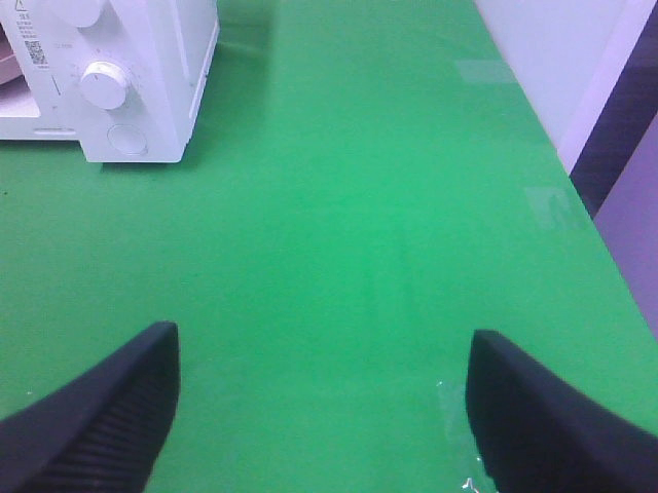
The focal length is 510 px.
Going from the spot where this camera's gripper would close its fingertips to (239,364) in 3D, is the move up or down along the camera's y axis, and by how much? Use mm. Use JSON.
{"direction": "down", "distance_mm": 70}

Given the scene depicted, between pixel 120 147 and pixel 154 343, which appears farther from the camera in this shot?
pixel 120 147

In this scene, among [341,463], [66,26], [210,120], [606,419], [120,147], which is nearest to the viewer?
[606,419]

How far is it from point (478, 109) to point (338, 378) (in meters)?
0.39

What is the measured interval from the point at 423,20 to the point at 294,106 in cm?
29.2

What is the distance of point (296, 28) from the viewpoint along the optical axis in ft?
2.44

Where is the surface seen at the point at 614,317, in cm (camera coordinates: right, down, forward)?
(22.9, 7.3, 41.8)

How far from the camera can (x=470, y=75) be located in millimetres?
668

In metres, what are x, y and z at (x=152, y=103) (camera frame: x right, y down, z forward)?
(-0.157, -0.110, 0.458)

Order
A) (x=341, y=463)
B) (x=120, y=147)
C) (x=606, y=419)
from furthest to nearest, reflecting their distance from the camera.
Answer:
(x=120, y=147), (x=341, y=463), (x=606, y=419)

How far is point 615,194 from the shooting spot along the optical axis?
3.572 ft

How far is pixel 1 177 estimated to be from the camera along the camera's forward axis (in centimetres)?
51.2

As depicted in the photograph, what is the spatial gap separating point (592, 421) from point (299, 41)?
70.3cm

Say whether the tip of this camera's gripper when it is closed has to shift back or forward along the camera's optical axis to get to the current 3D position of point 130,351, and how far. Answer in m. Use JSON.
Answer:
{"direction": "back", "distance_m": 0.023}

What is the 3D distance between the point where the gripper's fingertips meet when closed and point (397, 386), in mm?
270

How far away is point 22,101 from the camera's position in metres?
0.52

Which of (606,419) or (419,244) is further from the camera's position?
(419,244)

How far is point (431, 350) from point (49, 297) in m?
0.30

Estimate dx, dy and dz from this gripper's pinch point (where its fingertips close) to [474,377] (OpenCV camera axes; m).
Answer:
(0.033, 0.003, -0.001)

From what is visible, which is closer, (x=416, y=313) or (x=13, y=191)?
(x=416, y=313)

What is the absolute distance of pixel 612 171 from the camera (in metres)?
1.09

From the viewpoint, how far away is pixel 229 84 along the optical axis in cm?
63.8

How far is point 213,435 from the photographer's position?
0.34 meters

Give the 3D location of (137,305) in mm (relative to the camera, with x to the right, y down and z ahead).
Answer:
(-154, 63, 414)

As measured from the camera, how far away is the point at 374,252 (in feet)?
1.50

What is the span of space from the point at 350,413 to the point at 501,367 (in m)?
0.27

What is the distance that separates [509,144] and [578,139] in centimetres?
6.8
